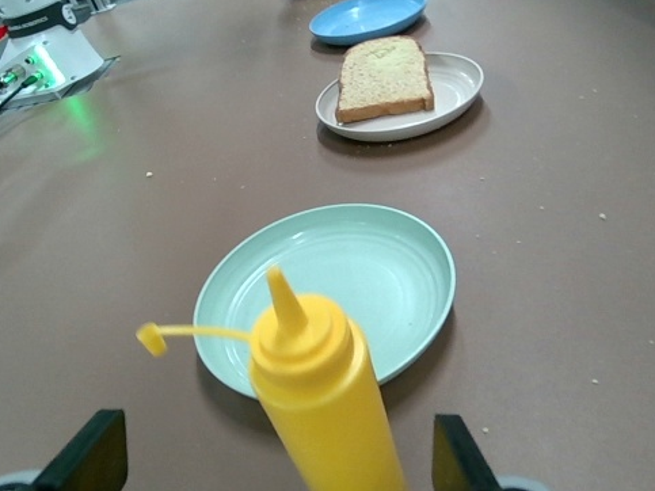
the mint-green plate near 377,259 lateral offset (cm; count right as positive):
6.0
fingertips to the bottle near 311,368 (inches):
0.9
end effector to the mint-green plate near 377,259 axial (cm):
26.6
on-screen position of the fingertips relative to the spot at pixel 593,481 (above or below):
above
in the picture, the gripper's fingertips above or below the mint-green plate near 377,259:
below
